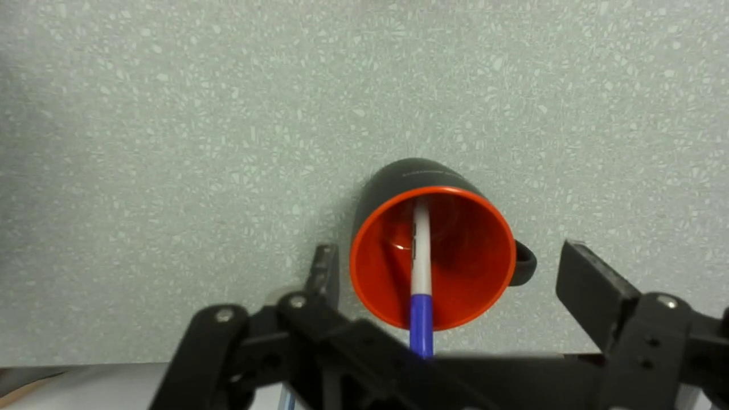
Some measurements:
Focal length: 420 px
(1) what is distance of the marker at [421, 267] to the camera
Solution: The depth is 23.8 cm.
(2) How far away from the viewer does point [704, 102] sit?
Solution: Around 27.5 cm.
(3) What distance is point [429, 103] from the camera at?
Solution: That's 27.2 cm.
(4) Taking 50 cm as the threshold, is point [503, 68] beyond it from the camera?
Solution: no
